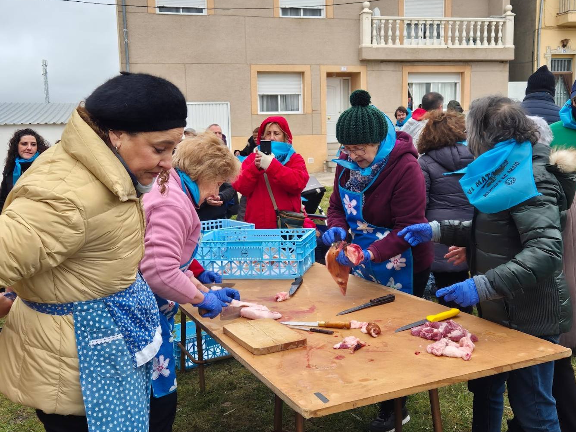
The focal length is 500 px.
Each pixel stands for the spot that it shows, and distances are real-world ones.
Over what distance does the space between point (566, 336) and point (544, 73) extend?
9.93 feet

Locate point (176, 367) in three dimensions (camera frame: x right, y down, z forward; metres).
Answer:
(-0.96, 1.31, 4.32)

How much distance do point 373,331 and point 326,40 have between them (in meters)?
15.5

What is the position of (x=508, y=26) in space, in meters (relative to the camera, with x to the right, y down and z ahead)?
(7.67, -6.60, 17.28)

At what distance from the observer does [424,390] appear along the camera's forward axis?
1.76 meters

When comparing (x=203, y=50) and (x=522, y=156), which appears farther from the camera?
(x=203, y=50)

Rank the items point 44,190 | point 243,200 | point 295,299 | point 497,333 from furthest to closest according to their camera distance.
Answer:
point 243,200 > point 295,299 > point 497,333 > point 44,190

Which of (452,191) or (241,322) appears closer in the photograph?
(241,322)

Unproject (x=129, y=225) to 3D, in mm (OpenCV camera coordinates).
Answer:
(-504, 32, 1587)

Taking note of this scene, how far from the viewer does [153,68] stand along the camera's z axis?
1503 centimetres

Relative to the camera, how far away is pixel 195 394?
383cm

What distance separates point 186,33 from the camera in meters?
15.3

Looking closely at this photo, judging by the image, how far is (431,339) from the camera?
2139 millimetres

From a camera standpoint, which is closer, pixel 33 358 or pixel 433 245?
pixel 33 358

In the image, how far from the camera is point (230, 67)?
15736 mm

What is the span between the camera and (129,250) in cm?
160

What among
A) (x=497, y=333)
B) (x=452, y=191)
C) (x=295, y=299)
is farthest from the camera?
(x=452, y=191)

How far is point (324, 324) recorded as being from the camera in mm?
2362

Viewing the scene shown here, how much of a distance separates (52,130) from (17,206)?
1832 centimetres

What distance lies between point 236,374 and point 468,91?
16224 mm

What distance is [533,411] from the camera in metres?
2.20

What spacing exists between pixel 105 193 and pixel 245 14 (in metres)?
15.5

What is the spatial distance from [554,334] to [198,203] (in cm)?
179
